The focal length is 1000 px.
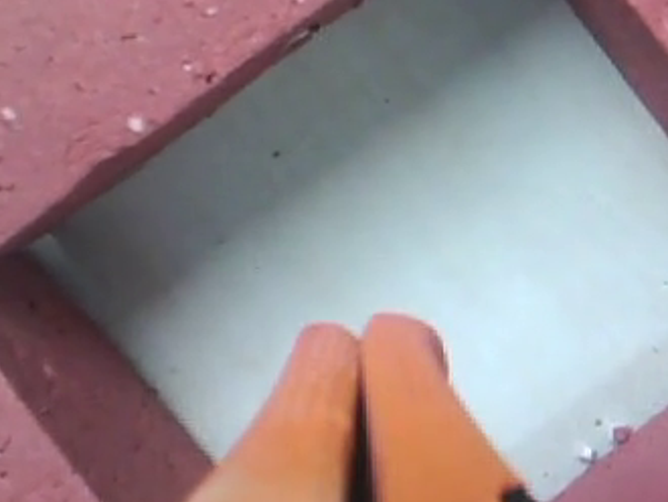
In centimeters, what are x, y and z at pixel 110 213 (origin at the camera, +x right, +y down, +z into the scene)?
(-4.9, -0.8, 22.2)

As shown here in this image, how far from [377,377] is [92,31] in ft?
0.30

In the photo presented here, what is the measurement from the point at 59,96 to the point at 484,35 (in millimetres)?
91

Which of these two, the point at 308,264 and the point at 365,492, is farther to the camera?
the point at 308,264

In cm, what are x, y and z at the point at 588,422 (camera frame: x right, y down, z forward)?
(5.5, 3.7, 22.2)

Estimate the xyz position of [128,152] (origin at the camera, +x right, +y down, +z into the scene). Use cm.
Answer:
(-3.6, -1.7, 17.4)

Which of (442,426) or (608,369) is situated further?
(608,369)

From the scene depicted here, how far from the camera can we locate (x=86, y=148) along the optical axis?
0.17 m

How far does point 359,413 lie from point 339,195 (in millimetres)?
123

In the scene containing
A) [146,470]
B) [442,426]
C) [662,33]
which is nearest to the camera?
[442,426]

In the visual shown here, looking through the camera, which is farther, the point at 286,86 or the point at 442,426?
the point at 286,86

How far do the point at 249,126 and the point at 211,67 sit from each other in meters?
0.05

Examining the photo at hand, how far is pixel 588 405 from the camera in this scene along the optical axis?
0.22 m

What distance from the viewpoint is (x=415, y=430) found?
9.2cm

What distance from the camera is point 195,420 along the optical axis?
0.23 metres

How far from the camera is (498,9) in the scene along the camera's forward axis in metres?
0.21

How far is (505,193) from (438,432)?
0.13 metres

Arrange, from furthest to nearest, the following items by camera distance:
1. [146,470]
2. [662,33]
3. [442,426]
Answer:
1. [146,470]
2. [662,33]
3. [442,426]

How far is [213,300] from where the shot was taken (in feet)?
0.73

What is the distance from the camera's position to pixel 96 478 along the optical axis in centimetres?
18.0

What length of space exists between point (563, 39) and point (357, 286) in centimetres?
7.0

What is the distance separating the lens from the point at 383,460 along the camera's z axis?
8.8cm

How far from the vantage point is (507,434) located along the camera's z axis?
223 mm
